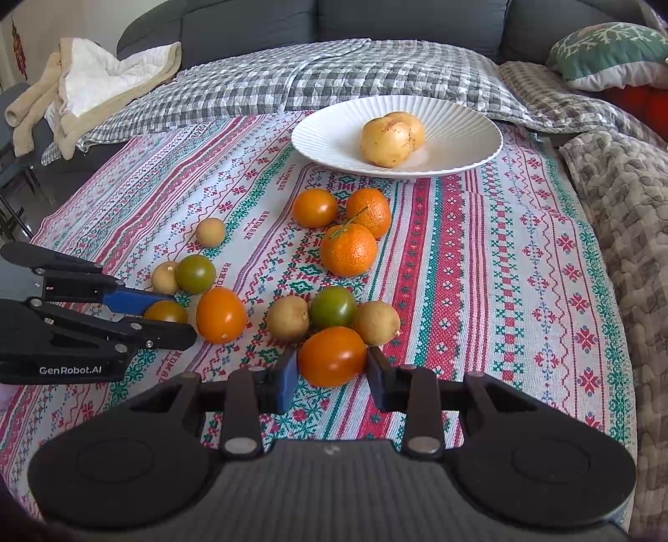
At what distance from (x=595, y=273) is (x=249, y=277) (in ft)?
0.867

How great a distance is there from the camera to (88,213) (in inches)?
13.91

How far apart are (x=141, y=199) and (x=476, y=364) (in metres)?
0.406

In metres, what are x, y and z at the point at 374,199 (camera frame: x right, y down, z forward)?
(0.030, -0.059, 0.213)

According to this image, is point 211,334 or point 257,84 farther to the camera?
point 257,84

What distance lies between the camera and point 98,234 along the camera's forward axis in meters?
0.303

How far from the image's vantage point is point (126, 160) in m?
0.466

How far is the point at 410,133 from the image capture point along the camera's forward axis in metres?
0.267

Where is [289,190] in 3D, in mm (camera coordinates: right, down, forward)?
(-40, -90, 291)

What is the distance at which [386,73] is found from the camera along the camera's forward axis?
0.379m

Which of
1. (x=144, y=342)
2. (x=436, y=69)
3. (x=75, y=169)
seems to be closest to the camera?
(x=144, y=342)

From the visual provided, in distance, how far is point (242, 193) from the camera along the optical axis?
1.007 ft

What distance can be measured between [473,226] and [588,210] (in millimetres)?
155

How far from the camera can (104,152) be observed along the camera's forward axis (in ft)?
2.095

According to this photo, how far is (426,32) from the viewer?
0.608m

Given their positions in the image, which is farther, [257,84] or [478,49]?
[478,49]

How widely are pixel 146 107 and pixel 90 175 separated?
1.229 ft

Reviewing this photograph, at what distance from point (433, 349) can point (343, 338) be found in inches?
2.45

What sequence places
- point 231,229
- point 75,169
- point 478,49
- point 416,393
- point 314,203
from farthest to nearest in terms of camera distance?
point 75,169, point 478,49, point 231,229, point 314,203, point 416,393

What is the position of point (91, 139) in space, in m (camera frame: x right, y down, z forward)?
(-0.703, -0.421, 0.630)

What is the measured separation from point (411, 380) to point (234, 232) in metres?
0.216

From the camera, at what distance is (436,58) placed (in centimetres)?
48.4

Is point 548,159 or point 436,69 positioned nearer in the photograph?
point 548,159
